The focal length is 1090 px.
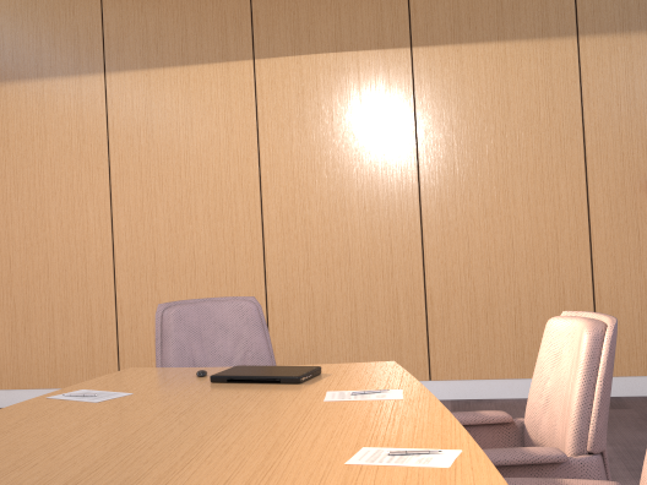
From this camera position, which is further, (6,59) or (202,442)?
(6,59)

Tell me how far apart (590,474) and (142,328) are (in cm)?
498

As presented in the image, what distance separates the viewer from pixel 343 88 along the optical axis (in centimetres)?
744

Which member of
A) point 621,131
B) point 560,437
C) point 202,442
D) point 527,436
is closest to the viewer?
point 202,442

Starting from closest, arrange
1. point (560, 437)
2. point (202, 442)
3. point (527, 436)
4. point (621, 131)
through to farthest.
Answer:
point (202, 442)
point (560, 437)
point (527, 436)
point (621, 131)

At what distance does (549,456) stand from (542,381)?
503 mm

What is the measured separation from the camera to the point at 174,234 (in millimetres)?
7604

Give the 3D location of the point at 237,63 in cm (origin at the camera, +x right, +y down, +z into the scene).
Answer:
(-60, -125, 751)

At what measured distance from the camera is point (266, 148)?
7.51 meters

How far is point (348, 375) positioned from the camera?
372cm

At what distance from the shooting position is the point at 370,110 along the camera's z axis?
7419mm

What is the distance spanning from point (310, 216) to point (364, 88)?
37.3 inches

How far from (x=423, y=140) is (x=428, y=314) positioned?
117 centimetres

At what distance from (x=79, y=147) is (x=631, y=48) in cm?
383

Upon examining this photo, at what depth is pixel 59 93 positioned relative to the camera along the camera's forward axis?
766 centimetres

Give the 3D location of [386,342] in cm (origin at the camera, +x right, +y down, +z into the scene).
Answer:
(42, 67, 747)

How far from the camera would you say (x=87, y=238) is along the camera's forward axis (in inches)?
302

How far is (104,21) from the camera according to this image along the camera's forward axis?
7608 mm

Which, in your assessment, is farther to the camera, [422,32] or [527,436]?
[422,32]

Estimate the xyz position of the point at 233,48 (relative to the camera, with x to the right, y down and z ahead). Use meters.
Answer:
(-0.63, -1.36, 7.51)

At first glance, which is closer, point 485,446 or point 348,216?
point 485,446

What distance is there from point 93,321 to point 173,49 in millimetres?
2016

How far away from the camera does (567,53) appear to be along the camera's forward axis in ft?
23.8
